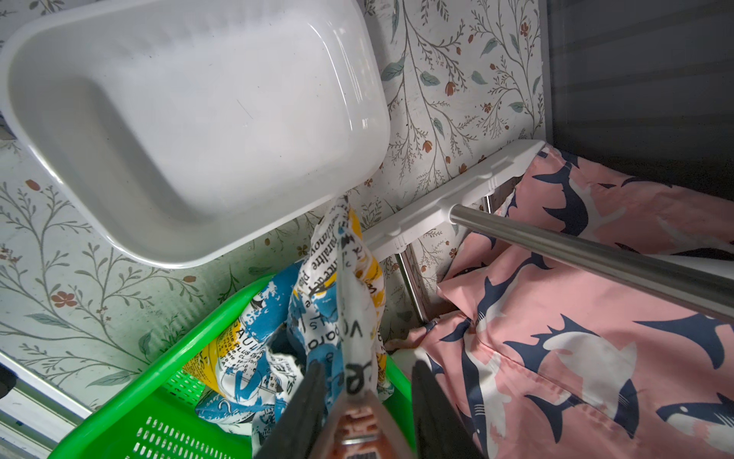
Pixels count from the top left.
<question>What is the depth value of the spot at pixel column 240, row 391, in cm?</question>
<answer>20.9cm.</answer>
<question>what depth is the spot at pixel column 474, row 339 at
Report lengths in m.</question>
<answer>Maybe 0.333m.</answer>
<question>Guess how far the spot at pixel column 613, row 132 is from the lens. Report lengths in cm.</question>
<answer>Approximately 39.8cm.</answer>
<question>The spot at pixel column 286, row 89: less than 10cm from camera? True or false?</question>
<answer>false</answer>
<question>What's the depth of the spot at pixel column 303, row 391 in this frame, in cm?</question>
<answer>The depth is 7.8cm.</answer>
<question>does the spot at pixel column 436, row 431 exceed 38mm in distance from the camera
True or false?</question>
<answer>true</answer>
